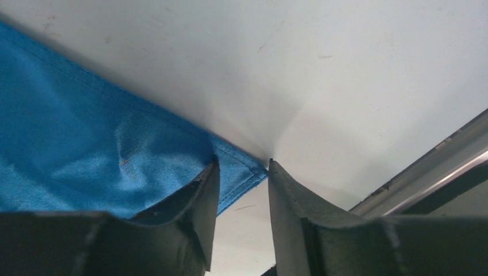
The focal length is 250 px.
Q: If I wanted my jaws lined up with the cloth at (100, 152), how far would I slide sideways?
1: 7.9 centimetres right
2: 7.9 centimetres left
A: 2: 7.9 centimetres left
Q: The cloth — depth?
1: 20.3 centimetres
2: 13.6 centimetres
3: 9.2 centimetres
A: 2: 13.6 centimetres
